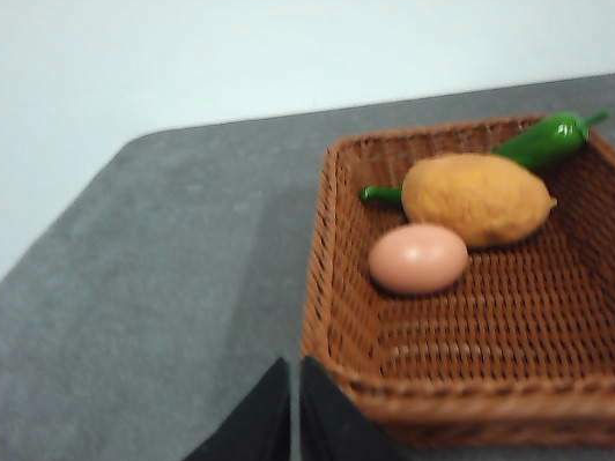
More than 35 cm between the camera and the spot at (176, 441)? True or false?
false

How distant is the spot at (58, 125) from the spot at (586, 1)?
69.9 cm

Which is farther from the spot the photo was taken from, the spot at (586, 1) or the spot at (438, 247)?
the spot at (586, 1)

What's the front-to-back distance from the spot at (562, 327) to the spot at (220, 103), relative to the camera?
42.2 cm

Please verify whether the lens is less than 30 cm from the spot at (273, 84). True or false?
false

